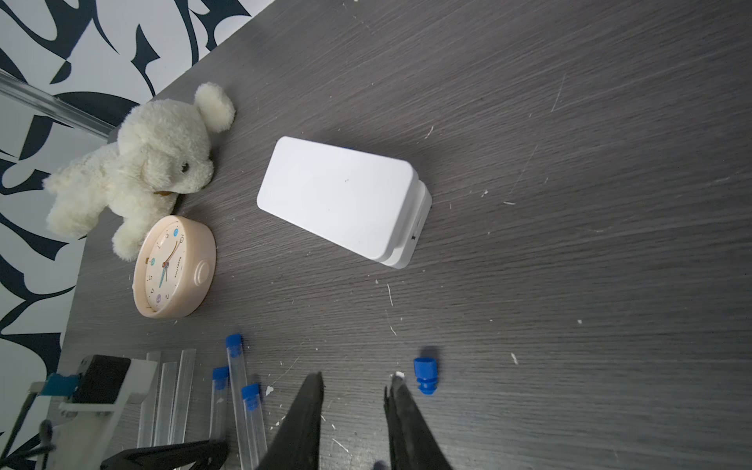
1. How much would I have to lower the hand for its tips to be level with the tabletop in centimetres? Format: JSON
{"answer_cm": 11.7}
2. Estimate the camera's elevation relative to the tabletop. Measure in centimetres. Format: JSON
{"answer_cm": 20.9}
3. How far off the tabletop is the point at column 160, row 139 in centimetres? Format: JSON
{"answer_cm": 8.7}
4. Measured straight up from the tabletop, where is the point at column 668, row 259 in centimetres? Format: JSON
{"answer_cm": 0.0}
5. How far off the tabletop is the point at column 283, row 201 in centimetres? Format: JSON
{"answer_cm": 5.6}
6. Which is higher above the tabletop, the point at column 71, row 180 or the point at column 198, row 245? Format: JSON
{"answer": "point at column 71, row 180"}
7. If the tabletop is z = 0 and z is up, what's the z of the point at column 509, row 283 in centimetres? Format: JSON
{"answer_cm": 0.0}
